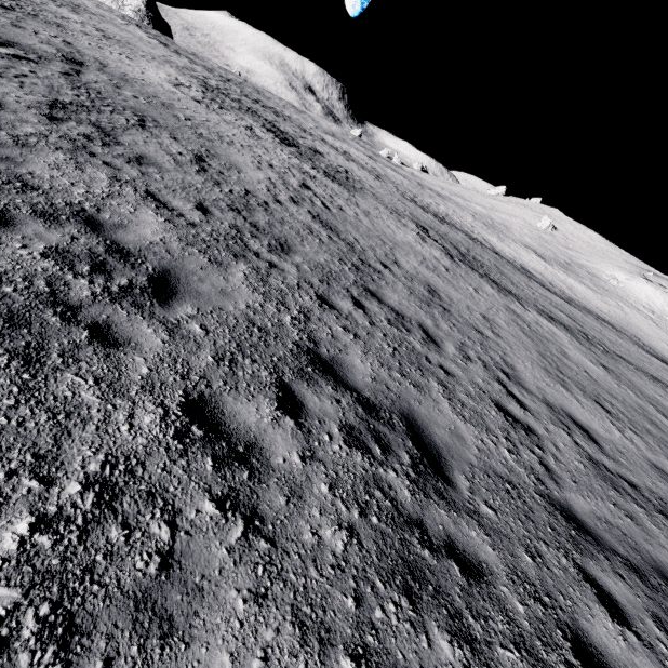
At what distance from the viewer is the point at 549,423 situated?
735 centimetres

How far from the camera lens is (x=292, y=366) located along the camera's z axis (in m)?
4.58

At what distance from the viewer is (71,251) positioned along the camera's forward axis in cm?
434

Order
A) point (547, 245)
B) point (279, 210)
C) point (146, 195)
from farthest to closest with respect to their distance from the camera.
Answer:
point (547, 245), point (279, 210), point (146, 195)

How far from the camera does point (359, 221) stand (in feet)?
49.9

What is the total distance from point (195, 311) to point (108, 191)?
3681 mm

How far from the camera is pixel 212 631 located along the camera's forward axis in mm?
1949

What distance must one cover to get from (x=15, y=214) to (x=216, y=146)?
1097 centimetres

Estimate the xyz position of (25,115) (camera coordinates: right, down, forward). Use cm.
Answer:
(-653, -463, 735)

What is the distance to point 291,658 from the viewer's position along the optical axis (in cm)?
201

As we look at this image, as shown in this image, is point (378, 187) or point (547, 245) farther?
point (547, 245)

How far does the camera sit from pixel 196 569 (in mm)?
2163

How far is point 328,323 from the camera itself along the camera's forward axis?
6193 millimetres

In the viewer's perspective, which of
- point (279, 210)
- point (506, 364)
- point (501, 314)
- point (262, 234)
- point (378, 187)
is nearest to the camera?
point (262, 234)

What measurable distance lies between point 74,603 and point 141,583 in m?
0.31

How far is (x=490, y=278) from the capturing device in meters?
19.7

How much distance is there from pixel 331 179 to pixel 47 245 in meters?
19.1

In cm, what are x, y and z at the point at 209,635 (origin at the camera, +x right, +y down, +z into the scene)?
(-70, 170, 193)

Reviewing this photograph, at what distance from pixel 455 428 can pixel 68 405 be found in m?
4.87

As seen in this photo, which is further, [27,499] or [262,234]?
[262,234]

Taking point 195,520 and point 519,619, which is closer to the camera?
point 195,520

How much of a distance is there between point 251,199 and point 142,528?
31.7 feet

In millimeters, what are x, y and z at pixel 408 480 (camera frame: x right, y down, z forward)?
(824, 1629, 3833)
